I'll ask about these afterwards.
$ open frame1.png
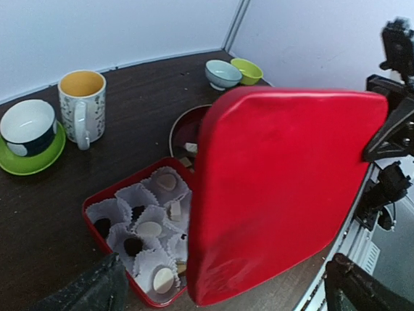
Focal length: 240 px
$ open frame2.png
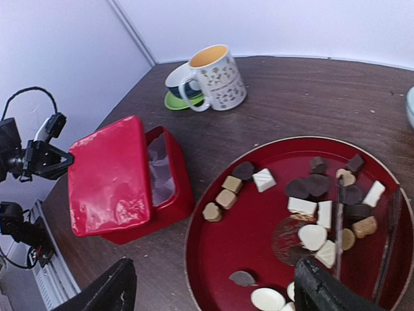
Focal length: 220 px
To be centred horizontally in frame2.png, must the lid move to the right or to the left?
right
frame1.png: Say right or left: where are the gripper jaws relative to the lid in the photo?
left
